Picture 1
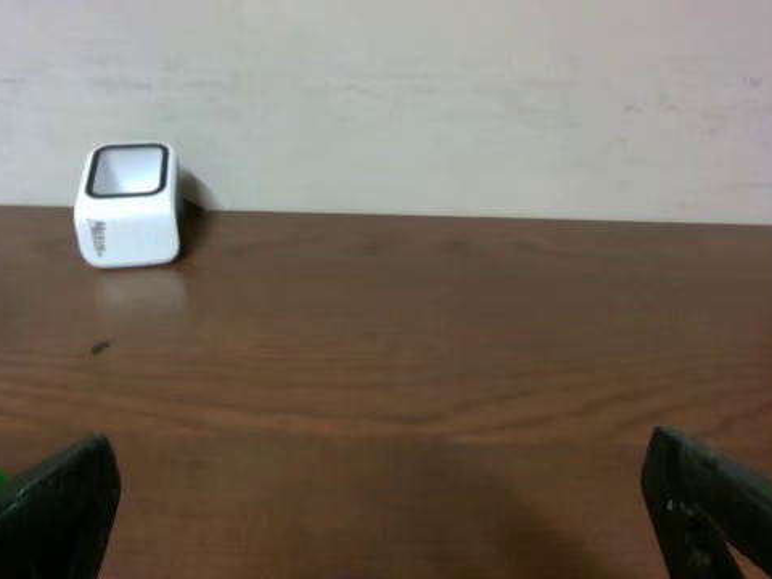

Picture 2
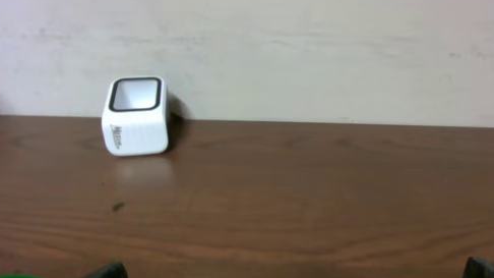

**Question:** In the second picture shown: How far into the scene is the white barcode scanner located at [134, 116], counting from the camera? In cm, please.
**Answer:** Depth: 46.8 cm.

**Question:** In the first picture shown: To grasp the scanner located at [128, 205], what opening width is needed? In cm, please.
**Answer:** 9.0 cm, roughly.

